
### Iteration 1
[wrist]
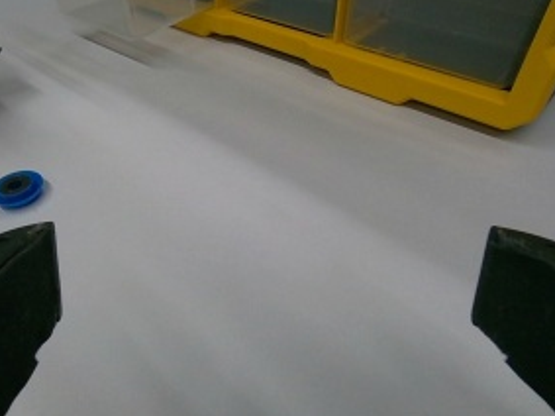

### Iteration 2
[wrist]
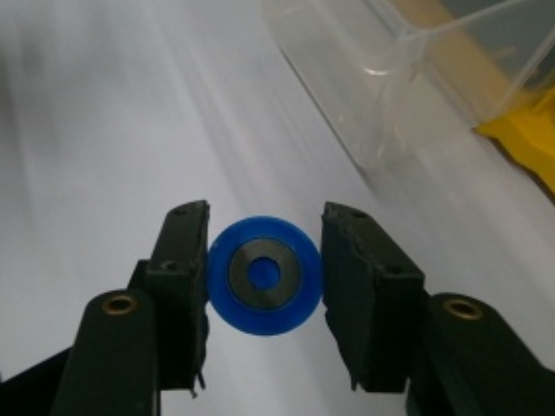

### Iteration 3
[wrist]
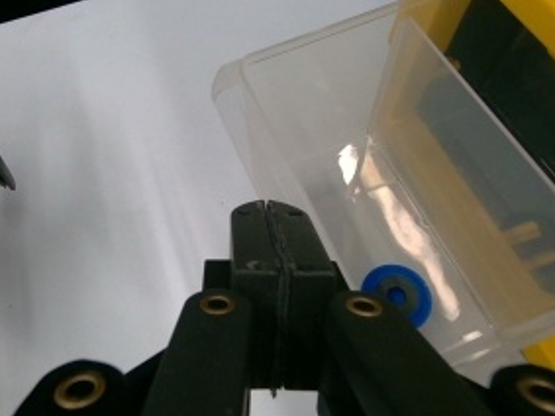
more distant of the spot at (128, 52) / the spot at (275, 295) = spot at (128, 52)
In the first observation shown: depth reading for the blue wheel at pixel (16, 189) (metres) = 0.219
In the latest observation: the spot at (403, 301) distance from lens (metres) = 0.199
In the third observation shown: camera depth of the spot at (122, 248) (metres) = 0.227
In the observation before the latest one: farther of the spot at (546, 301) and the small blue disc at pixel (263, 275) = spot at (546, 301)
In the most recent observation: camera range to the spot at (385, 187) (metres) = 0.247
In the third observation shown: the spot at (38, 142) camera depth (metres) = 0.256
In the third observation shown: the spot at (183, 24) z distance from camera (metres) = 0.305
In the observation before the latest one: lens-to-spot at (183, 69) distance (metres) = 0.252
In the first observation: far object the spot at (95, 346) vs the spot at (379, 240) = spot at (379, 240)
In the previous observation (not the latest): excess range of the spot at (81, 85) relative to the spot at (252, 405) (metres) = 0.070
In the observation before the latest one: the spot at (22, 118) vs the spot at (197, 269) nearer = spot at (197, 269)
